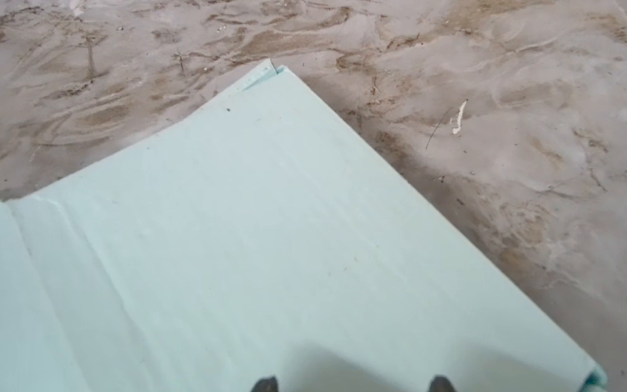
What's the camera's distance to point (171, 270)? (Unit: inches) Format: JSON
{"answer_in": 5.1}

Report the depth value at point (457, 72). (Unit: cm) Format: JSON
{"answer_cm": 20.3}

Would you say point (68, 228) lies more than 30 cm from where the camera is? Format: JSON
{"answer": false}

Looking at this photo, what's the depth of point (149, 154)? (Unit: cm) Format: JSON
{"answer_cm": 15.3}

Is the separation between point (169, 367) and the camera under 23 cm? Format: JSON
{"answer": true}

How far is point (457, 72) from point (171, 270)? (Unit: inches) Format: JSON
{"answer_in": 6.2}

